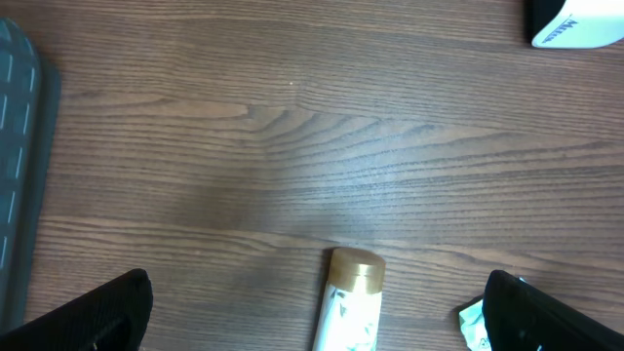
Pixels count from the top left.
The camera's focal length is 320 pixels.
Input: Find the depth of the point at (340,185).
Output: 12.2 inches.
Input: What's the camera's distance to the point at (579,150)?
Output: 12.6 inches.
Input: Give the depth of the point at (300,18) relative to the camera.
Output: 12.5 inches.
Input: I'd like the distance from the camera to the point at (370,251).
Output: 12.1 inches.
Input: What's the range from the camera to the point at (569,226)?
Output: 12.4 inches.
